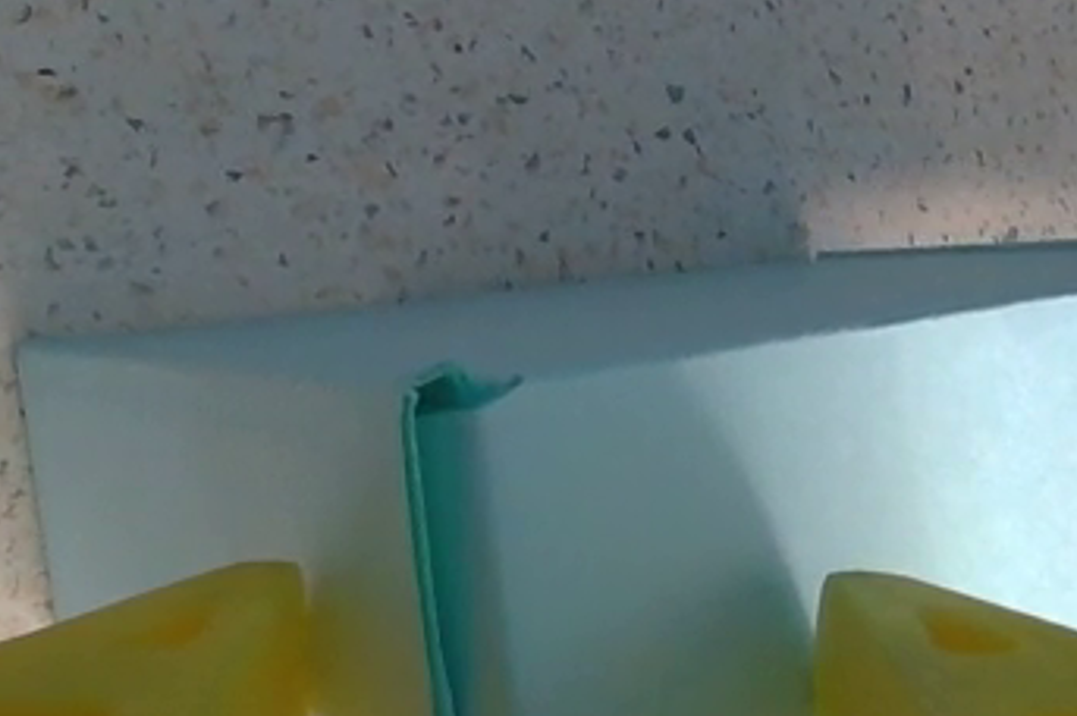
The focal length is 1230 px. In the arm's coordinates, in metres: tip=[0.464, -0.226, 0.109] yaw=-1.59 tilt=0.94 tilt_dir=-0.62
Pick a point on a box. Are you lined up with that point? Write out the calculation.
Box: at (802, 472)
Going straight down, the gripper lands at: (565, 632)
Offset right in the picture ≈ 0.016 m
Offset up in the picture ≈ 0.012 m
Picture right, in the arm's axes = (cos(yaw), sin(yaw)) = (cos(-1.59), sin(-1.59)) = (-0.019, -1.000)
Picture up, in the arm's axes = (-sin(yaw), cos(yaw)) = (1.000, -0.019)
Move = offset right × picture right + offset up × picture up = 0.016 × (-0.019, -1.000) + 0.012 × (1.000, -0.019) = (0.012, -0.016) m
Target = tip + move = (0.464, -0.226) + (0.012, -0.016) = (0.476, -0.242) m
Length of the move = √(0.012² + (-0.016)²) = 0.02000 m
Lined up (within 0.02 m)? 0.02000 ≥ 0.02, so no
